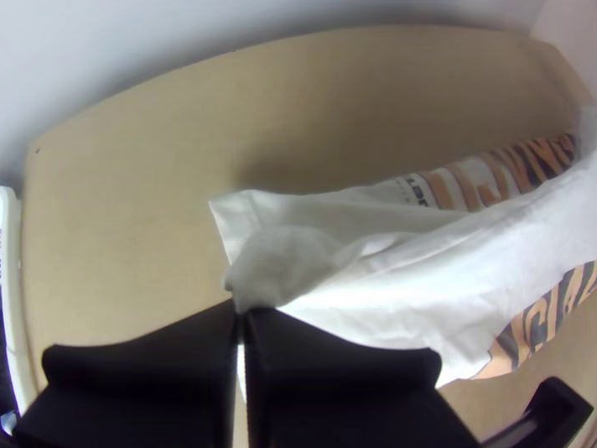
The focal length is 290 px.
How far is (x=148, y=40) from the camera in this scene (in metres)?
0.398

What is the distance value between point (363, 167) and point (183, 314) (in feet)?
0.649

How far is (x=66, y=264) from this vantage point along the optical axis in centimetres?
21.4

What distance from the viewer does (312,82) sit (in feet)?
0.940

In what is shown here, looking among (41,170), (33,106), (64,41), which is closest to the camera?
(41,170)

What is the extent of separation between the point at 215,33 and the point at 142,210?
1.337 ft

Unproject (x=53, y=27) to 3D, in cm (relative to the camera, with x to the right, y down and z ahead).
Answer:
(-38.2, -34.4, 26.4)

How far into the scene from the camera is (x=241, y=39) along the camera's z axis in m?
0.477

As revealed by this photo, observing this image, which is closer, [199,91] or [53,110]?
[199,91]

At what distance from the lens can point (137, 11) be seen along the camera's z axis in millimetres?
333

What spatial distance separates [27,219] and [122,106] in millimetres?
183

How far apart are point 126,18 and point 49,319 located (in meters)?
0.476

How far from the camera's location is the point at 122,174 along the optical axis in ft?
0.808

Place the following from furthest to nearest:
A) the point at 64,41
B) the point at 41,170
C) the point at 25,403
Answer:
the point at 64,41 → the point at 41,170 → the point at 25,403

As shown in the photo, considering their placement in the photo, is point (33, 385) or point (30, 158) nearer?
point (33, 385)

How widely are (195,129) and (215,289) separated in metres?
0.159

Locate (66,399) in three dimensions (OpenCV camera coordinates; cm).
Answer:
(-3.7, 3.0, 3.0)

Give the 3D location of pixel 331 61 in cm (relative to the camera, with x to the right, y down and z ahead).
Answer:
(4.7, -18.7, 30.0)

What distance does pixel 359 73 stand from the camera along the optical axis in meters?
0.295

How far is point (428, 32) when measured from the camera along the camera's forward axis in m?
0.339

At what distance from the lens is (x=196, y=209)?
0.236 meters

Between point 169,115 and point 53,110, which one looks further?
point 53,110

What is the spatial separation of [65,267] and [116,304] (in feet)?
0.251
